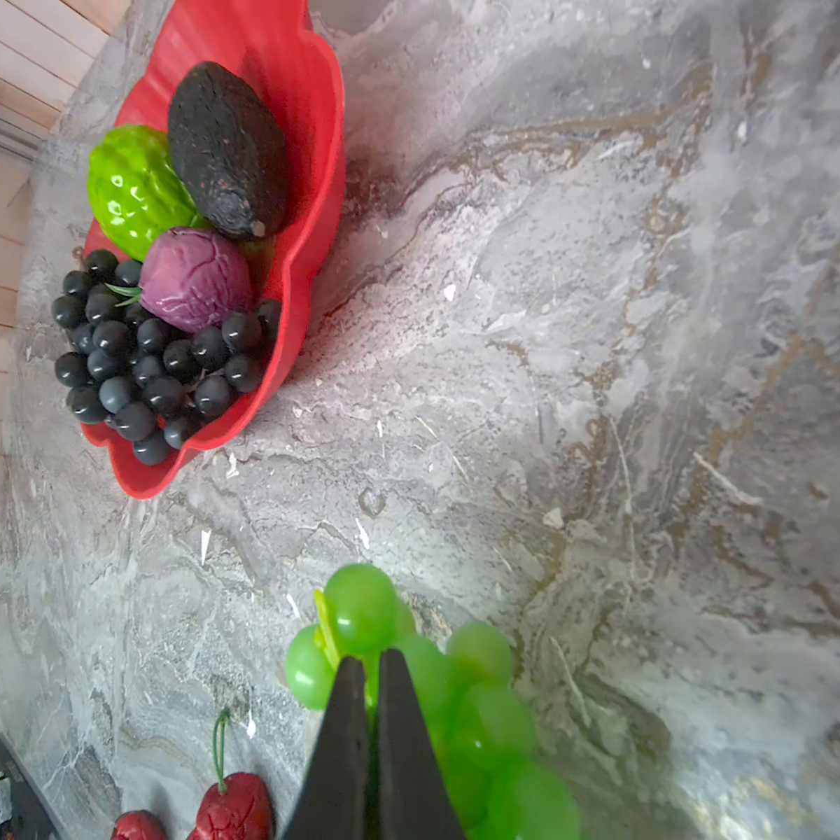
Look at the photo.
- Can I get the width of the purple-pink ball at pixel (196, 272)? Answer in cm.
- 5.3 cm
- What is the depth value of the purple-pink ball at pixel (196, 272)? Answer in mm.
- 227 mm
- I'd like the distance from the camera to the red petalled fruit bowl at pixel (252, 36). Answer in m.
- 0.238 m
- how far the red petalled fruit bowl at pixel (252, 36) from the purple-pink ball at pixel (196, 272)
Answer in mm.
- 119 mm
